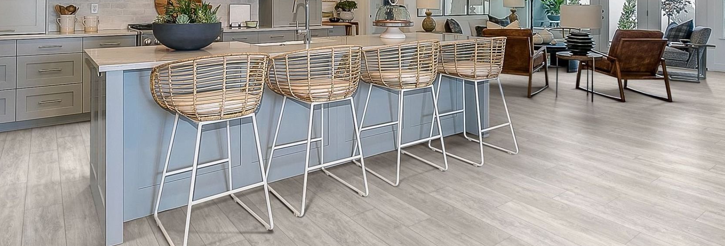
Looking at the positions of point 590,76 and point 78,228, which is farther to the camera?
point 590,76

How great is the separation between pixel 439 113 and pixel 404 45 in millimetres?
988

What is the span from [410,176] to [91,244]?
1.78 meters

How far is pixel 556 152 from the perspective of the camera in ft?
12.0

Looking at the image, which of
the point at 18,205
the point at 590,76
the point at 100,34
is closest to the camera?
the point at 18,205

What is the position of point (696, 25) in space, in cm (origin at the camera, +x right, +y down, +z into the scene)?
(541, -158, 854)

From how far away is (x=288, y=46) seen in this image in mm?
2987

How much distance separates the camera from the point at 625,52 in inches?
225

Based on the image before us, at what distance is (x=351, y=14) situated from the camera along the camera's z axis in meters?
8.94

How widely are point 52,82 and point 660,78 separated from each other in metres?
6.05

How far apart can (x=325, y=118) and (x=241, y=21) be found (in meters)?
3.23

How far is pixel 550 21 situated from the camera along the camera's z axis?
35.0 ft

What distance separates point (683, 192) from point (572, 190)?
581 mm

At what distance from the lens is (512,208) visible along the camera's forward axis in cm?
260

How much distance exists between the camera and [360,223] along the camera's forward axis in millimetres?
2411

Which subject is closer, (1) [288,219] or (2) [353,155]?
(1) [288,219]

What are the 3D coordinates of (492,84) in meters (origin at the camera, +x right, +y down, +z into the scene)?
(1.75, -0.52, 6.97)

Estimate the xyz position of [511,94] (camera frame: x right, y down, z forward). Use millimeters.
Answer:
(1784, -340, 6191)

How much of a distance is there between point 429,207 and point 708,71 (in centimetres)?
774

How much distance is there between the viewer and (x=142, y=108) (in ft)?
7.59

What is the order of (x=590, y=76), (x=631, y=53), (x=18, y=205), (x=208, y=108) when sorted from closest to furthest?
1. (x=208, y=108)
2. (x=18, y=205)
3. (x=631, y=53)
4. (x=590, y=76)

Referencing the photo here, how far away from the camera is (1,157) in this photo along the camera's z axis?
135 inches

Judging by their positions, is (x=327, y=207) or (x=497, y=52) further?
(x=497, y=52)
